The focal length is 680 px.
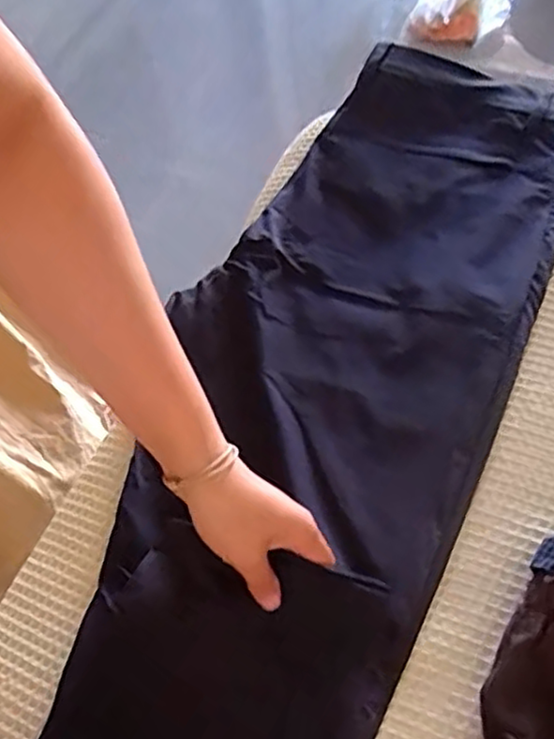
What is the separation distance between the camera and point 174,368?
0.375 m

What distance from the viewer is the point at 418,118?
66.6 centimetres

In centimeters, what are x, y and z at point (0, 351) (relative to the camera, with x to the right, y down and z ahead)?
(-24.4, -1.1, 61.5)

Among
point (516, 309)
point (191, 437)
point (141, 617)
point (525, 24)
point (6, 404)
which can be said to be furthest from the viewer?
point (525, 24)

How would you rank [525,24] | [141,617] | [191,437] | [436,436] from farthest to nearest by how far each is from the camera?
[525,24] → [436,436] → [141,617] → [191,437]

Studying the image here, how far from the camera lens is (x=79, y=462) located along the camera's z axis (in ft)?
2.327

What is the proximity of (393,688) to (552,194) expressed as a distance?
42.9 cm

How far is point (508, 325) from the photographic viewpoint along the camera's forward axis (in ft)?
1.722

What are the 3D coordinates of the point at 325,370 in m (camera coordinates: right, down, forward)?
(0.037, 0.005, 0.531)

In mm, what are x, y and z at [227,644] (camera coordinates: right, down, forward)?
(-31, 173, 401)

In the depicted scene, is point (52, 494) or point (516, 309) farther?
point (52, 494)

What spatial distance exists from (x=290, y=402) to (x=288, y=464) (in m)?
0.051

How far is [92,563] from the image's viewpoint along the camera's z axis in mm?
668

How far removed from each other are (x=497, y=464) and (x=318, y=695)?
8.09 inches

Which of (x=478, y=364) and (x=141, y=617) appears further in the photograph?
(x=478, y=364)

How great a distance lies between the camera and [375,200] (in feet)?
2.054

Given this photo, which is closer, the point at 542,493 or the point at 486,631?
the point at 486,631

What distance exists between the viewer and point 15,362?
0.633 meters

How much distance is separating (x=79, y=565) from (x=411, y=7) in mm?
1820

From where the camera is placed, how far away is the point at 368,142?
25.97 inches

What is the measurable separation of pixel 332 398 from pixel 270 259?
0.139 meters

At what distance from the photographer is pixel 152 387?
1.240ft

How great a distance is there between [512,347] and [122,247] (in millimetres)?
301
